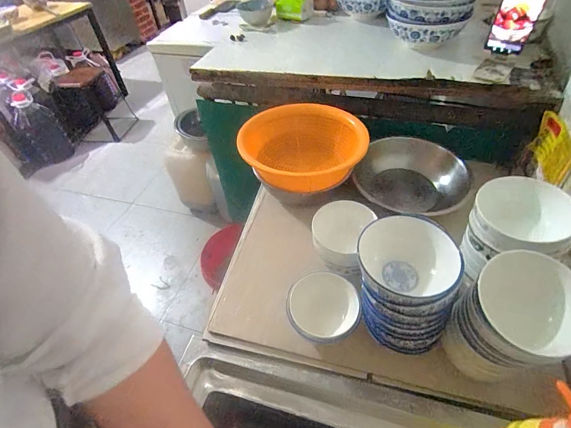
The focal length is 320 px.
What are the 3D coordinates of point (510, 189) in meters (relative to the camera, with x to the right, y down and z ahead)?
(0.352, -0.038, 0.488)

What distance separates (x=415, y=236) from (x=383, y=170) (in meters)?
0.439

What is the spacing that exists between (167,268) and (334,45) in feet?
4.263

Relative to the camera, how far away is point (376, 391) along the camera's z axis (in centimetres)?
52.7

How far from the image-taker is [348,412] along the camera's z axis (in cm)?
51.9

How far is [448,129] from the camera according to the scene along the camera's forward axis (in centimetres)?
83.0

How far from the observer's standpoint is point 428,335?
0.442 meters

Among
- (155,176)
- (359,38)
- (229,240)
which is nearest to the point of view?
(359,38)

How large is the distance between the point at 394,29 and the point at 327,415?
0.895 meters

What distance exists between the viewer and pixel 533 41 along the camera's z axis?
0.841 m

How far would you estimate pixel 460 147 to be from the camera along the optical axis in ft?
2.779

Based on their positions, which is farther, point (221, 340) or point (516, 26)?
point (516, 26)

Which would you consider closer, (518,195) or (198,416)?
(198,416)

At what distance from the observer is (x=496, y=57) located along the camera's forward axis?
0.726 m

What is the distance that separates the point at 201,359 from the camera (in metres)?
0.588

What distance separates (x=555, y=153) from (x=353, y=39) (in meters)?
0.657

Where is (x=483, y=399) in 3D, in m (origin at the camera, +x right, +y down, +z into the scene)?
(0.304, 0.285, 0.488)

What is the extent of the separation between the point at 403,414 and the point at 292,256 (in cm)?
33.9

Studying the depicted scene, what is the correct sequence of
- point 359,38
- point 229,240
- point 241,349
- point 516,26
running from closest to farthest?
1. point 241,349
2. point 516,26
3. point 359,38
4. point 229,240

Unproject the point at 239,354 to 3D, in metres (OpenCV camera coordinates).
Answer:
(-0.084, 0.253, 0.579)

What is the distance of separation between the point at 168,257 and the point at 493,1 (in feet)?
5.567

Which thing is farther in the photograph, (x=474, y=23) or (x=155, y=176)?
(x=155, y=176)

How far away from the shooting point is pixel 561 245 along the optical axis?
0.417 meters
